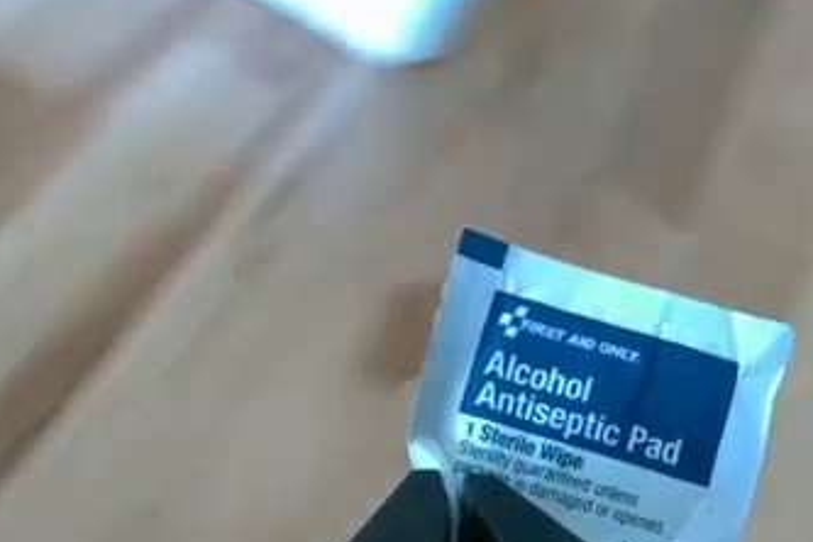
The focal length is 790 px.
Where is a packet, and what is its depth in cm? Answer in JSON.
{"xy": [599, 384], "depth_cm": 11.3}
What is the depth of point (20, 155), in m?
0.22
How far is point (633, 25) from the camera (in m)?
0.32
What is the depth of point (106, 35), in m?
0.24
